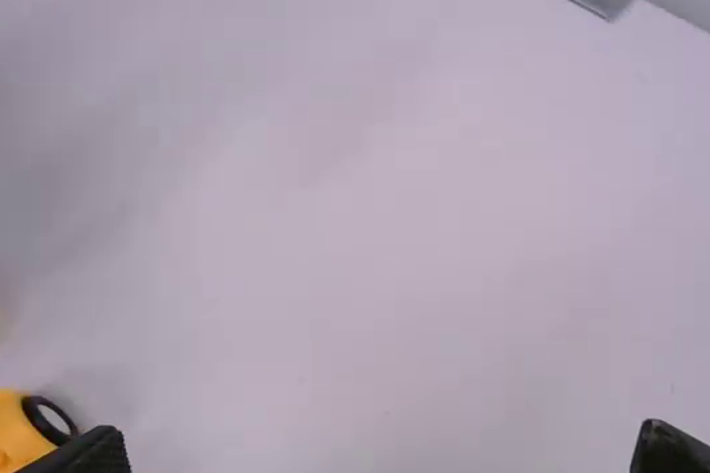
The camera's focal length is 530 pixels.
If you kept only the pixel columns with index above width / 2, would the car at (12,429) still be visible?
no
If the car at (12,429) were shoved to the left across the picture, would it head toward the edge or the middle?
the edge
